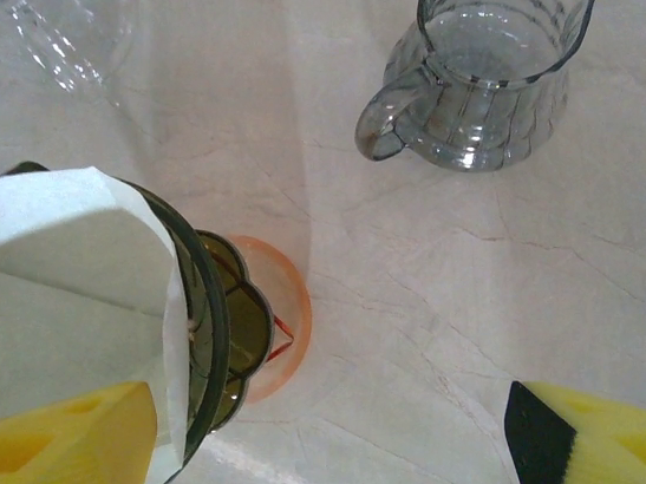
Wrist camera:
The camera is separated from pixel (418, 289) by 0.289 metres.
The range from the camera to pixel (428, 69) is 0.221 metres.
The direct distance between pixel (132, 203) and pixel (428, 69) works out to 0.153 metres.
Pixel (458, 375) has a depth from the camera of 0.279 metres.
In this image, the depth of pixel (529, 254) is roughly 0.283 metres.
